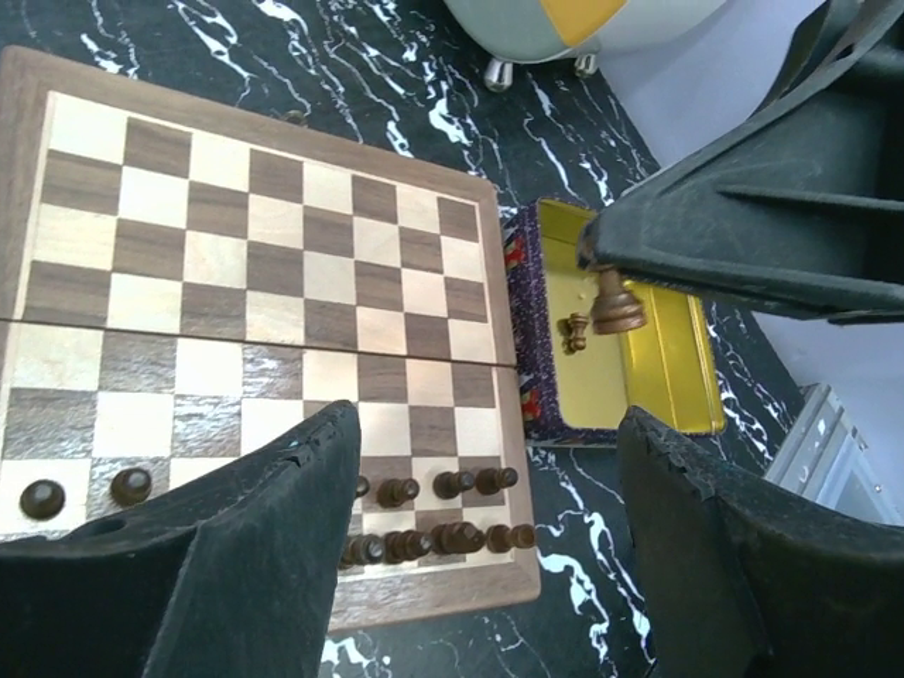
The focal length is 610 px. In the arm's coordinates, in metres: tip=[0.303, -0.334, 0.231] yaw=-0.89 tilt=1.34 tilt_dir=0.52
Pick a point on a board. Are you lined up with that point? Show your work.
Board: pixel (230, 271)
Spot straight below the gripper: (264, 512)
Offset right in the image ≈ -0.037 m
Offset up in the image ≈ 0.120 m
Image right, in the arm's axes = (cos(yaw), sin(yaw)) = (cos(-0.89), sin(-0.89)) = (0.629, -0.777)
Image up, in the arm's axes = (-sin(yaw), cos(yaw)) = (0.777, 0.629)
Move = offset right × image right + offset up × image up = -0.037 × (0.629, -0.777) + 0.120 × (0.777, 0.629) = (0.070, 0.104) m
Goal = tip + move = (0.303, -0.334) + (0.070, 0.104) = (0.373, -0.230) m
Distance to move = √(0.070² + 0.104²) = 0.125 m
Lined up (within 0.02 m)? 0.125 ≥ 0.02, so no
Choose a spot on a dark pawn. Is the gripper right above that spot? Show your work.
Dark pawn: pixel (43, 497)
Spot straight below the gripper: (264, 512)
Offset right in the image ≈ -0.089 m
Offset up in the image ≈ -0.003 m
Image right, in the arm's axes = (cos(yaw), sin(yaw)) = (cos(-0.89), sin(-0.89)) = (0.629, -0.777)
Image up, in the arm's axes = (-sin(yaw), cos(yaw)) = (0.777, 0.629)
Move = offset right × image right + offset up × image up = -0.089 × (0.629, -0.777) + (-0.003) × (0.777, 0.629) = (-0.058, 0.067) m
Goal = tip + move = (0.303, -0.334) + (-0.058, 0.067) = (0.245, -0.267) m
Distance to move = √((-0.058)² + 0.067²) = 0.089 m
Lined up (within 0.02 m)? 0.089 ≥ 0.02, so no
